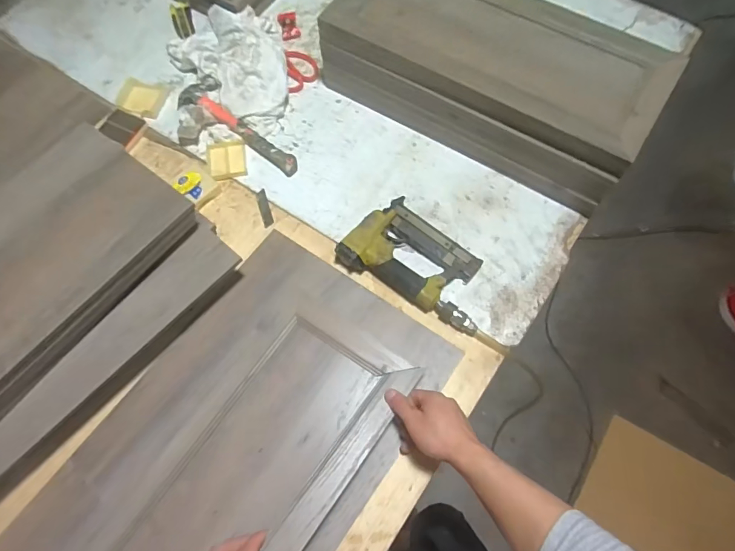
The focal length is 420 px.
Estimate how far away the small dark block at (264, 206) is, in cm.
69.9
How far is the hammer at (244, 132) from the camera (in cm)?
72.7
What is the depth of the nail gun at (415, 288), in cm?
64.1
